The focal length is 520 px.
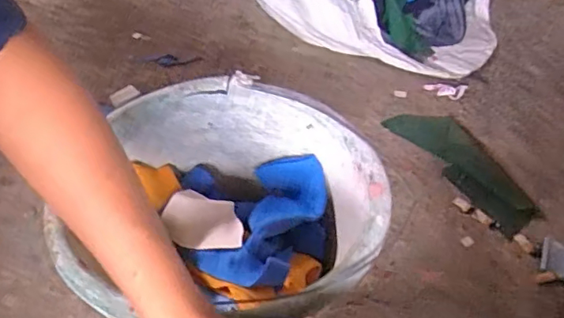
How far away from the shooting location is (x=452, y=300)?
0.518 metres

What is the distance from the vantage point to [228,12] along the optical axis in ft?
2.877

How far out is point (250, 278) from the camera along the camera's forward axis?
1.376ft

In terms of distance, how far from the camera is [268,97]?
0.479 m

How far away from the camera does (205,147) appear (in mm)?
523

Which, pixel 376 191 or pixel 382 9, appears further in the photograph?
pixel 382 9

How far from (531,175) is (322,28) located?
355mm

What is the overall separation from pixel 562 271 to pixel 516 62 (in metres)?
0.358

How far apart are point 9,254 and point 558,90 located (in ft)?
2.377

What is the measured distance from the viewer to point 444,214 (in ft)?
1.914

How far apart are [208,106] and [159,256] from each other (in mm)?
236

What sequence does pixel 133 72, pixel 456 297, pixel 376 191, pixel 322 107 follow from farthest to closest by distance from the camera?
pixel 133 72, pixel 456 297, pixel 322 107, pixel 376 191

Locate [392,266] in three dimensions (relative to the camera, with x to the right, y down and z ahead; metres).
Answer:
(0.115, 0.111, 0.540)

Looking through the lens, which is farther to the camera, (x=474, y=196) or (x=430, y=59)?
(x=430, y=59)

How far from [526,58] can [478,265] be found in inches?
15.48

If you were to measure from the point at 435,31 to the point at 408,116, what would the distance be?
0.586 ft

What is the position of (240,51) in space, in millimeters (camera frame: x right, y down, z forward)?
(-61, -159, 770)

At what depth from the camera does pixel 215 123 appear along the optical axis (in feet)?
1.668

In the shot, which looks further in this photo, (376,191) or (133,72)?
(133,72)

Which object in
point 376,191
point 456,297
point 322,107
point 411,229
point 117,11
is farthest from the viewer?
point 117,11

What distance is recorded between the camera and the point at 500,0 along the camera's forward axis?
2.939ft

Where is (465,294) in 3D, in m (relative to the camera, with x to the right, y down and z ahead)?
(0.183, 0.135, 0.522)

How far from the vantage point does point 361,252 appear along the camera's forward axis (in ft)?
1.196
